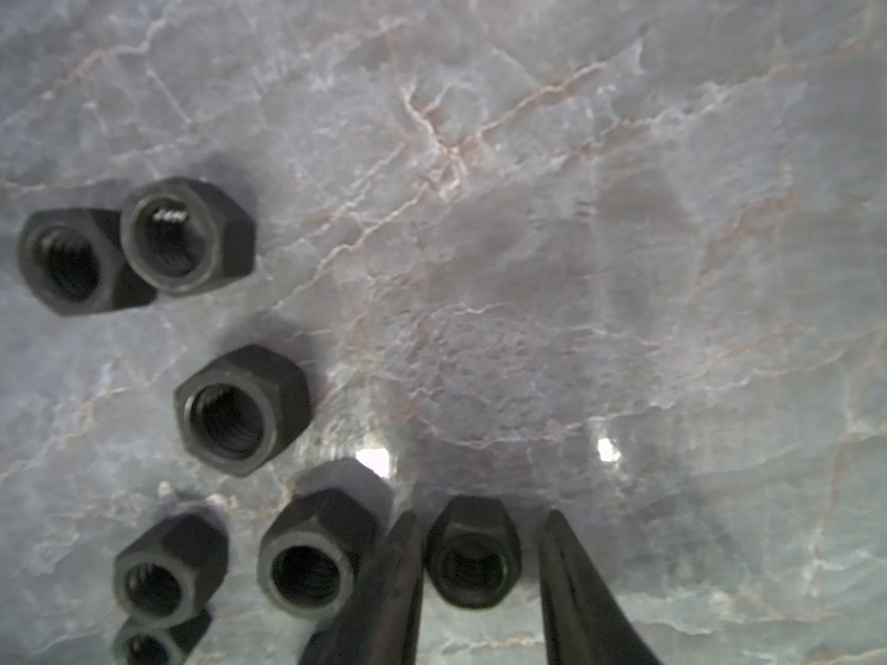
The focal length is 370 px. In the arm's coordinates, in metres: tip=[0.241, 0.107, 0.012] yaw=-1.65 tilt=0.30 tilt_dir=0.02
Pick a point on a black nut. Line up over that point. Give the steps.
Black nut: at (472, 541)
Going straight down, the gripper lands at: (477, 538)
Offset right in the image ≈ 0.000 m
Offset up in the image ≈ 0.006 m
Image right, in the arm's axes = (cos(yaw), sin(yaw)) = (cos(-1.65), sin(-1.65)) = (-0.079, -0.997)
Image up, in the arm's axes = (-sin(yaw), cos(yaw)) = (0.997, -0.079)
Move = offset right × image right + offset up × image up = 0.000 × (-0.079, -0.997) + 0.006 × (0.997, -0.079) = (0.006, 0.000) m
Goal = tip + move = (0.241, 0.107) + (0.006, 0.000) = (0.247, 0.107) m
Length of the move = √(0.006² + 0.000²) = 0.006 m
Lined up before the move (within 0.02 m)? 0.006 < 0.02, so yes
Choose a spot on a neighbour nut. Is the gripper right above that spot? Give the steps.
Neighbour nut: at (317, 541)
Going straight down, the gripper lands at: (477, 538)
Offset right in the image ≈ -0.035 m
Offset up in the image ≈ 0.008 m
Image right, in the arm's axes = (cos(yaw), sin(yaw)) = (cos(-1.65), sin(-1.65)) = (-0.079, -0.997)
Image up, in the arm's axes = (-sin(yaw), cos(yaw)) = (0.997, -0.079)
Move = offset right × image right + offset up × image up = -0.035 × (-0.079, -0.997) + 0.008 × (0.997, -0.079) = (0.011, 0.034) m
Goal = tip + move = (0.241, 0.107) + (0.011, 0.034) = (0.252, 0.141) m
Length of the move = √(0.011² + 0.034²) = 0.036 m
Lined up (within 0.02 m)? 0.036 ≥ 0.02, so no
